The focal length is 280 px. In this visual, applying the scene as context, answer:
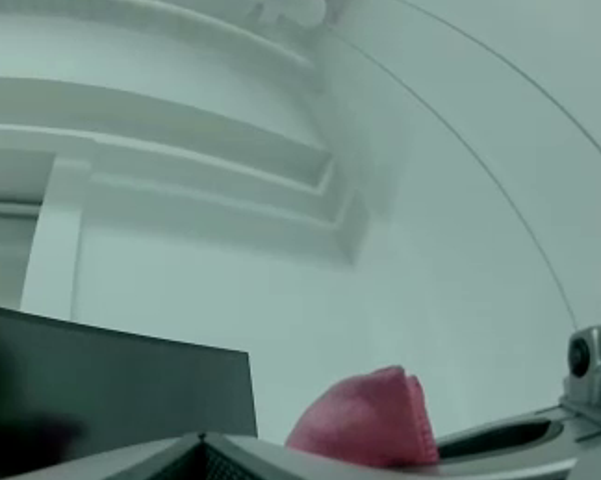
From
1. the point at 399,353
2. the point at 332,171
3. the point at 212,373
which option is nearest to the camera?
the point at 212,373

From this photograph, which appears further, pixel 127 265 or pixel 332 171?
pixel 332 171

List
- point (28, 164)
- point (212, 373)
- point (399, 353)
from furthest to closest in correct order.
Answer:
1. point (399, 353)
2. point (28, 164)
3. point (212, 373)

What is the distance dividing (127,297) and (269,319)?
14.05 inches

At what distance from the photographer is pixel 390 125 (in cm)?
107.2

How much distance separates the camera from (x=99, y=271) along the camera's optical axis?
1.527ft

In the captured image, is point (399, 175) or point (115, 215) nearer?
point (115, 215)

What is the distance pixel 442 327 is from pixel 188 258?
757 millimetres

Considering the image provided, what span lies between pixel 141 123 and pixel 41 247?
0.513 m

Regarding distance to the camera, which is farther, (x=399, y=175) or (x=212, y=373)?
(x=399, y=175)

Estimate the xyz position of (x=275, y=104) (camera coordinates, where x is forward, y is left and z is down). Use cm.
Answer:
(113.8, 7.6, -55.0)

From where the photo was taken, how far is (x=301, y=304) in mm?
794

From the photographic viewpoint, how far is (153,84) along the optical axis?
74.4cm

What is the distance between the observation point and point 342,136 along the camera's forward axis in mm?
1220

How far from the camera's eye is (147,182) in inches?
27.15

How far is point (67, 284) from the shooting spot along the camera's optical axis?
1.262 feet

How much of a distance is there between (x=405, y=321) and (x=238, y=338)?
57.6cm

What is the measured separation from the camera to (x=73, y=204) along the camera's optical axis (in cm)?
48.4

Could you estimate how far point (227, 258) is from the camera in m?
0.714

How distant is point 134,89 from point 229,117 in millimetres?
301

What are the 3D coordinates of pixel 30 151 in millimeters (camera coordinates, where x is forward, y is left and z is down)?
(473, 618, -260)

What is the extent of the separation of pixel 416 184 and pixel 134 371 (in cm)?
98.7

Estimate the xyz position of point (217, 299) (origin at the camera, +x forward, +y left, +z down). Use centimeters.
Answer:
(62.5, 18.7, 13.7)
